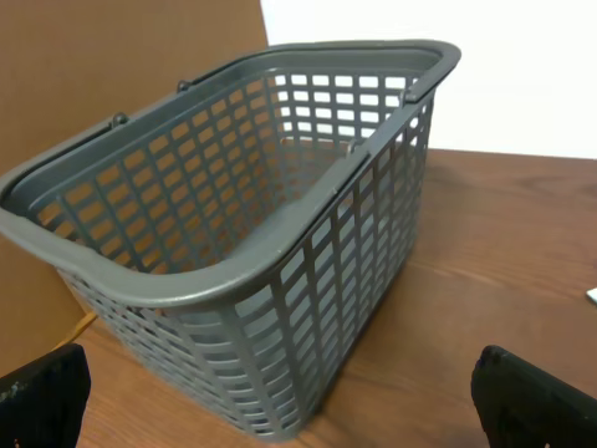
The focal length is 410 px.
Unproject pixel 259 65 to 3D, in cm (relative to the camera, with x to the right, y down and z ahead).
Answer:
(-5.6, -22.4, 56.7)

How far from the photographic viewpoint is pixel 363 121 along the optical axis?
1.790 feet

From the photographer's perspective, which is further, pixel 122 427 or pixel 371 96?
pixel 371 96

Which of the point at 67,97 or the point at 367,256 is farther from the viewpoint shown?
the point at 67,97

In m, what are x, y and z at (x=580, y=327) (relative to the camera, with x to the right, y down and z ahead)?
(0.308, 0.114, 0.455)

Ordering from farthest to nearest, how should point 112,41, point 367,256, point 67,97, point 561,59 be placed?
point 561,59 → point 112,41 → point 67,97 → point 367,256

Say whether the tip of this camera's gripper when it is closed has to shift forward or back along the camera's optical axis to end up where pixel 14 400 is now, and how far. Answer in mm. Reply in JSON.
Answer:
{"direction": "back", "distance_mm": 25}

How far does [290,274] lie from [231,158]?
0.323 metres

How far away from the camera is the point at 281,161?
64.1 centimetres

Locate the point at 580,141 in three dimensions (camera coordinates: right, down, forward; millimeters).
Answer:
(480, -141, 708)

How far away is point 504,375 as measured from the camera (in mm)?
85

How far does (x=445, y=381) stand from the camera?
42.8 centimetres

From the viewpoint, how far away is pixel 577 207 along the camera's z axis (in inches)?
24.24

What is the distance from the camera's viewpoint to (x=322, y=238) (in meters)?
0.296

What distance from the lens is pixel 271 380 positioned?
0.299 m

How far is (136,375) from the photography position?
49.2 centimetres

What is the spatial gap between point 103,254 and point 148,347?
0.144 metres

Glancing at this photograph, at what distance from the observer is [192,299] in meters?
0.189

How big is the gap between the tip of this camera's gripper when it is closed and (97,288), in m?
0.148

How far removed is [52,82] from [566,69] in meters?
0.749

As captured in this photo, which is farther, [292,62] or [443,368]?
[292,62]

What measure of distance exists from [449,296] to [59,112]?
54.2 cm

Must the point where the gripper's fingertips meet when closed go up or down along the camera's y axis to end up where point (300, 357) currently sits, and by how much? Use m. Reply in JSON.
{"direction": "down", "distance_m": 0.071}

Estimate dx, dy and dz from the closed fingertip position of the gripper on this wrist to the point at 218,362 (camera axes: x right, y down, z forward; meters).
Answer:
(-0.048, 0.059, 0.173)

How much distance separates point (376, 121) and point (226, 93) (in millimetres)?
202

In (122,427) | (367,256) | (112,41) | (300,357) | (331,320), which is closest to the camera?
(300,357)

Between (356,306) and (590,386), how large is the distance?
238 millimetres
